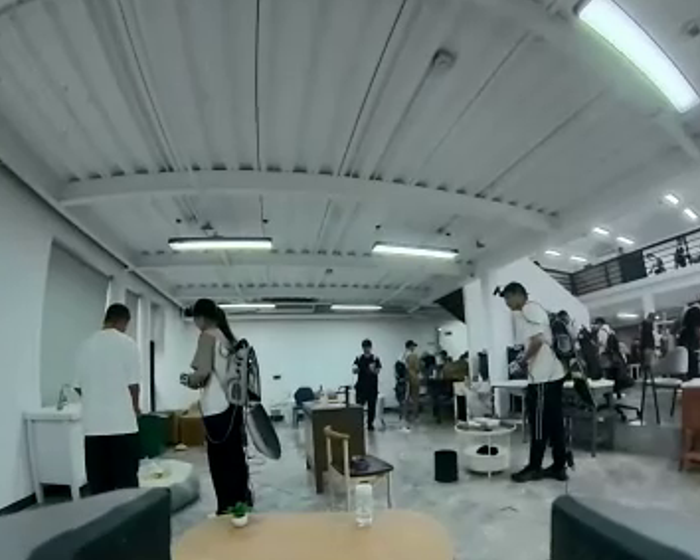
the spot at (432, 464) depth estimate (meters) = 2.76
the spot at (254, 462) distance from viewpoint (meters) = 3.11
farther object (the spot at (305, 343) | the spot at (157, 105)) = spot at (305, 343)
farther from viewpoint the spot at (623, 414) vs the spot at (297, 376) = spot at (297, 376)
distance between the spot at (623, 414) and the spot at (157, 105) (meters) = 5.38
the spot at (305, 343) / the spot at (432, 464) distance (meters) = 3.04
the spot at (441, 452) z distance from camera (meters) = 2.38
